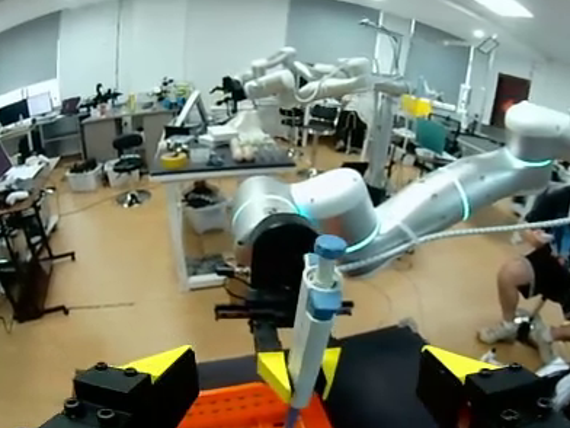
Tell me the distance from the camera to pixel (255, 89). (Unit: m) Digits only.
1.37
Tell me the distance from the camera to the pipette at (313, 318). (Unit: m) Digits only.
0.17
Tell me the distance from the camera to pixel (162, 208). (Unit: m) Digits only.
2.65
Tell me the distance from the camera to pixel (292, 12). (Unit: m) Digits only.
4.19
